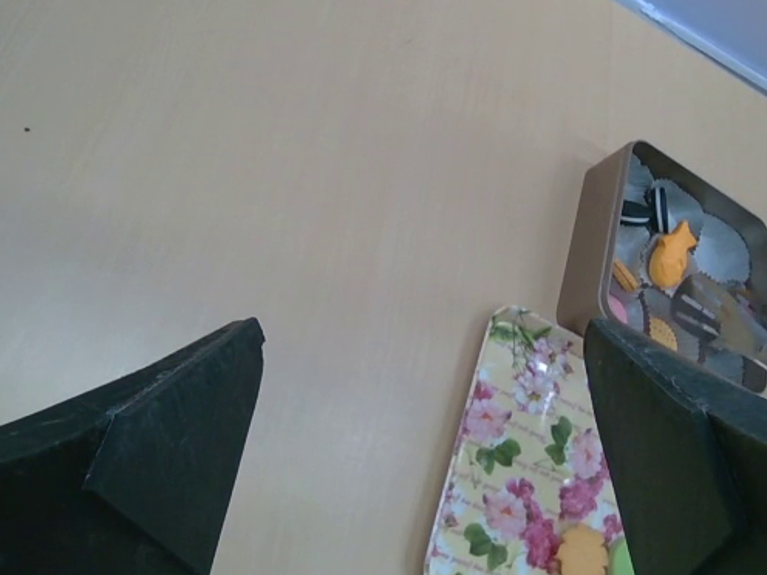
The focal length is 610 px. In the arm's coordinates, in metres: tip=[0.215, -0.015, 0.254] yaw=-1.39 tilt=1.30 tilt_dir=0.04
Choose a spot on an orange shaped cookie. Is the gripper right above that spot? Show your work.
Orange shaped cookie: pixel (582, 555)
Spot straight below the gripper: (247, 428)
Gap right in the picture ~ 0.229 m
Gap up in the picture ~ -0.076 m
Picture right, in the arm's axes = (cos(yaw), sin(yaw)) = (cos(-1.39), sin(-1.39)) = (0.180, -0.984)
Picture up, in the arm's axes = (-sin(yaw), cos(yaw)) = (0.984, 0.180)
Move = gap right * picture right + gap up * picture up = 0.229 * (0.180, -0.984) + (-0.076) * (0.984, 0.180) = (-0.034, -0.239) m
New position = tip + move = (0.215, -0.015) + (-0.034, -0.239) = (0.181, -0.254) m
Distance to move = sqrt((-0.034)**2 + (-0.239)**2) = 0.241 m
Lined up (within 0.02 m)? 0.241 >= 0.02, so no
